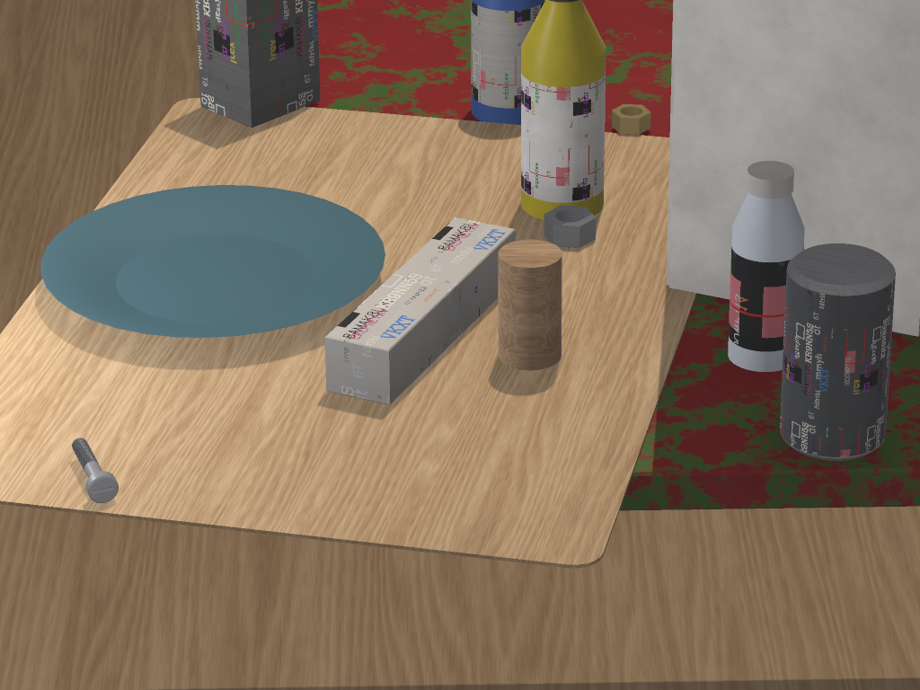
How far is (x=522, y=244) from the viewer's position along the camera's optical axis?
6.892 feet

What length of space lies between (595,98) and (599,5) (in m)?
0.42

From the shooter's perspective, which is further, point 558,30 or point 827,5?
point 558,30

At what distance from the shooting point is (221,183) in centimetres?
236.5

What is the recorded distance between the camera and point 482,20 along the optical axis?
2.43 metres

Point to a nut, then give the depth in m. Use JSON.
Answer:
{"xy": [631, 119], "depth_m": 2.430}

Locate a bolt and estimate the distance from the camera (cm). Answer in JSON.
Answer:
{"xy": [98, 478], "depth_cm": 195.1}

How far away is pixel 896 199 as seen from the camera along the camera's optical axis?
2106 mm

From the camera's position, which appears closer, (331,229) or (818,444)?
(818,444)

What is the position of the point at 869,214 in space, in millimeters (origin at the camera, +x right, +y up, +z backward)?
(269, 86, -2119)

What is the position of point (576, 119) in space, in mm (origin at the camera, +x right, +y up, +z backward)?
(82, 159, -2267)

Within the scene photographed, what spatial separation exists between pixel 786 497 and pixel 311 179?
530 millimetres

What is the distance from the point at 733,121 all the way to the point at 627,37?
0.49m

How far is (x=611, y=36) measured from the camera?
8.576 feet

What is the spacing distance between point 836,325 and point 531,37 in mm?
408

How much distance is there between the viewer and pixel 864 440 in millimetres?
1997

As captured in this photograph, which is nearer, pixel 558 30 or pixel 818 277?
pixel 818 277

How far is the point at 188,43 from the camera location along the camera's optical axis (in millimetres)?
4410

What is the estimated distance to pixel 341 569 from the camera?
3206 mm
